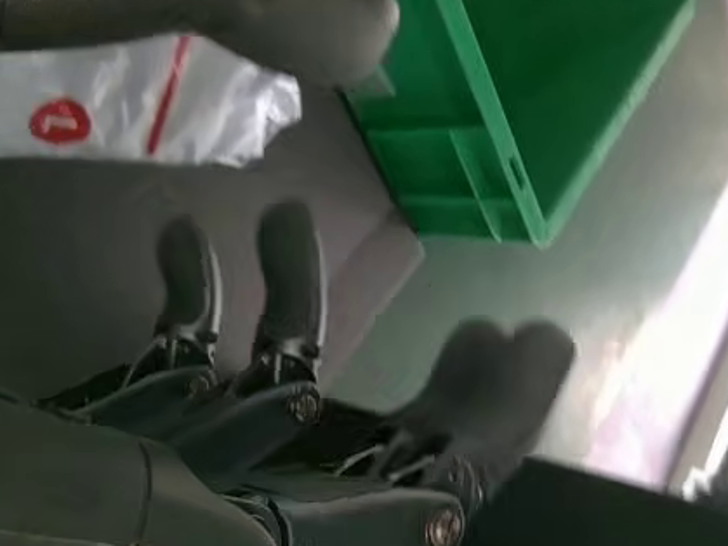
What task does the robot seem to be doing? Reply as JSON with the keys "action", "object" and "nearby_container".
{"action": "handling", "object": "plastic package", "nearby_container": "green bin"}
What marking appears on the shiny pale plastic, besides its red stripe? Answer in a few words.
A red circle with a white symbol
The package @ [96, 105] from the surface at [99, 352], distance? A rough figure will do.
Approximately 0.11m.
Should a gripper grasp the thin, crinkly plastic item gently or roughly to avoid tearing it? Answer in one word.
Gently
